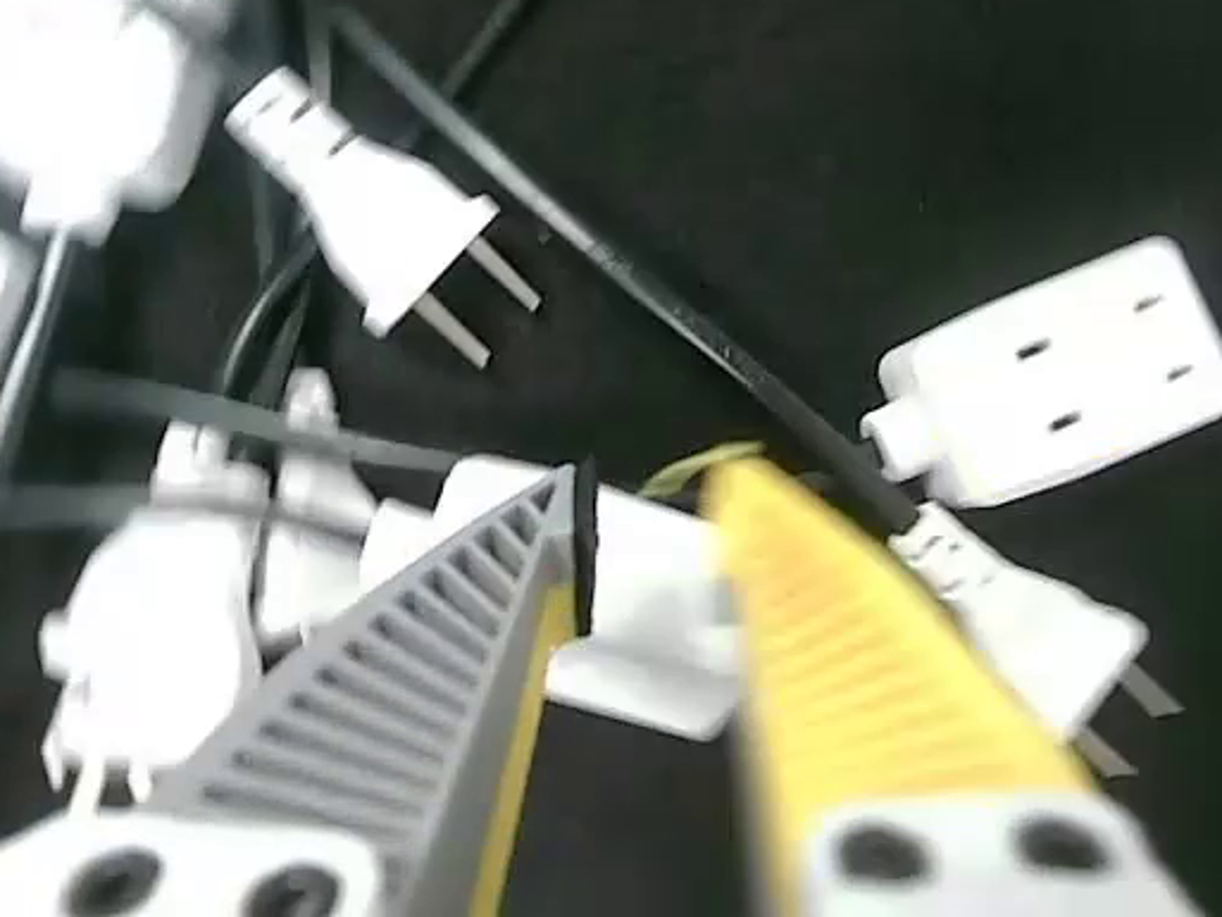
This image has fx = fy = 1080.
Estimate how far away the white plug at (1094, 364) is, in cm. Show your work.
Physical size ~ 5.4 cm
Edge pixels: (881, 456), (1210, 315)
Size in the image = sqrt((1210 - 881)**2 + (456 - 315)**2) = 358 px
Depth = focal length * physical size / size in the image = 1080 * 5.4 / 358 = 16.3 cm
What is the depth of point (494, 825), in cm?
9.2
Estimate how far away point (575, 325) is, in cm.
18.0
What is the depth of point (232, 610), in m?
0.151
